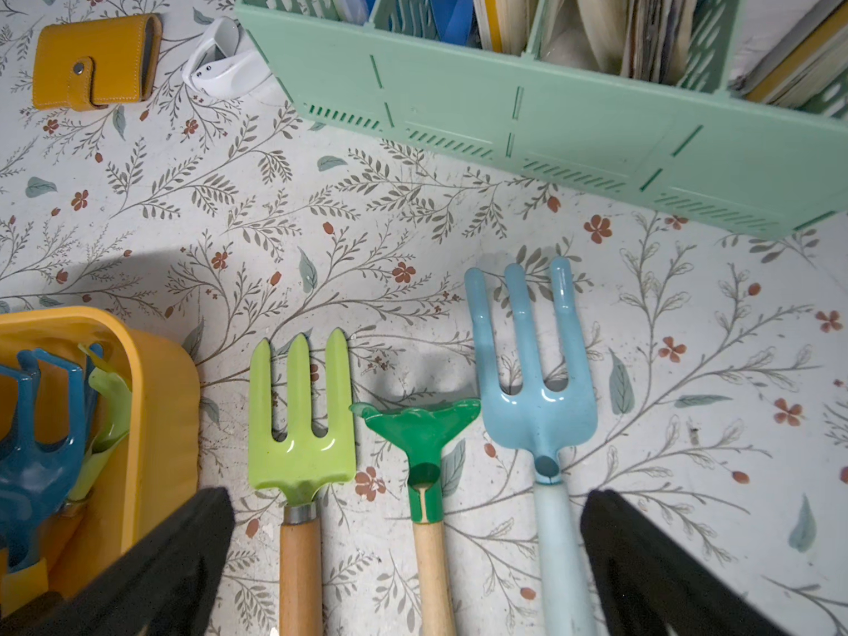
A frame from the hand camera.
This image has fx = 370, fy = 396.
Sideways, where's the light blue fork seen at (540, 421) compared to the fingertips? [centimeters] 7.4 cm to the right
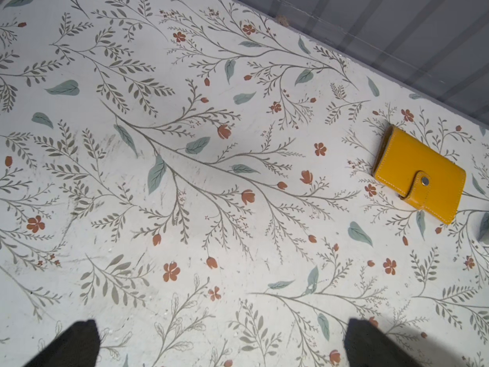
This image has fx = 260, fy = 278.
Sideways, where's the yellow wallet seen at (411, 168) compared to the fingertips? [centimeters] 22.7 cm to the right
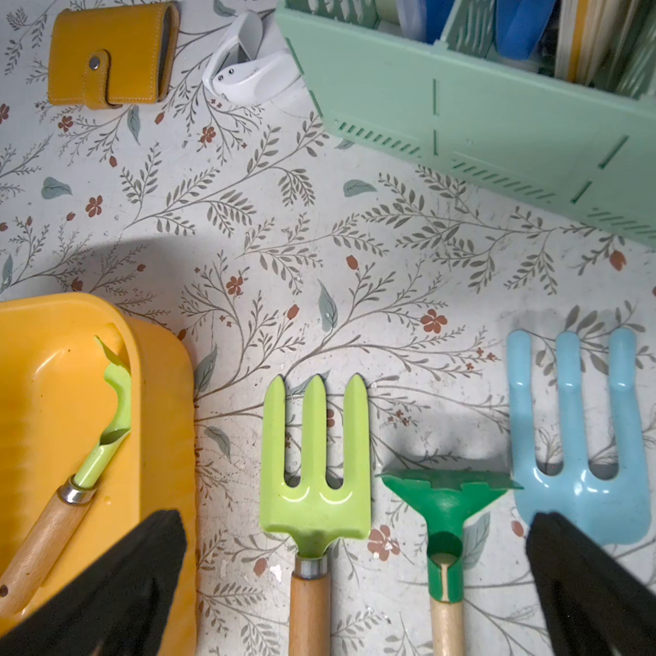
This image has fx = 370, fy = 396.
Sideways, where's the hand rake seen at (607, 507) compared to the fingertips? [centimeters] 12.9 cm to the right
